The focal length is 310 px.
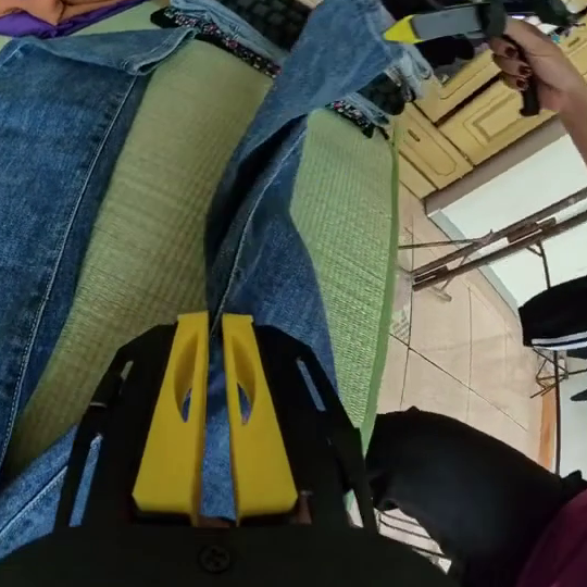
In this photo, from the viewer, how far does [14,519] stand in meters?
0.119

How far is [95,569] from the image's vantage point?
0.032 meters

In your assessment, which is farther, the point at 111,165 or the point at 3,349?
the point at 111,165

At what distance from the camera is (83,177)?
239mm

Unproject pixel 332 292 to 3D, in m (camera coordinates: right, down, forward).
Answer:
(0.046, -0.001, 0.370)

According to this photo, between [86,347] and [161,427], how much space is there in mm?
192

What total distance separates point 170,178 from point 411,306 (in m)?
1.389

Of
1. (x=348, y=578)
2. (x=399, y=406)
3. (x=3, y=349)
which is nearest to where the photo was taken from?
(x=348, y=578)

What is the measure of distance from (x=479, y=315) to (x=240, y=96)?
2.113 metres

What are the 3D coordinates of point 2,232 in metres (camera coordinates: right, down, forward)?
(-0.248, -0.064, 0.187)

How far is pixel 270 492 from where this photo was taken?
0.061 meters

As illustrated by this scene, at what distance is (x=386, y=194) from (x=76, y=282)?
18.73 inches

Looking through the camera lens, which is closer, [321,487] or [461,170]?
[321,487]

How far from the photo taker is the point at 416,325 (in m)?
1.478

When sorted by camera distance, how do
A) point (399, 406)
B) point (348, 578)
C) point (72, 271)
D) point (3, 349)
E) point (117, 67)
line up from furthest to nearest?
point (399, 406) → point (117, 67) → point (72, 271) → point (3, 349) → point (348, 578)

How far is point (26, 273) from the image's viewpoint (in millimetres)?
191

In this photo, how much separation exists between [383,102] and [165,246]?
17.96 inches

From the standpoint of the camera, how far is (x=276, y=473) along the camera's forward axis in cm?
6.6

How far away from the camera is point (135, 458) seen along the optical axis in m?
0.060

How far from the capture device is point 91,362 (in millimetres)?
206

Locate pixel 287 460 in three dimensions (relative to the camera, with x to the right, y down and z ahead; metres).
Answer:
(0.000, 0.041, 0.070)

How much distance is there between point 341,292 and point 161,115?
1.025ft

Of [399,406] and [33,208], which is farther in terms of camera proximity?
[399,406]
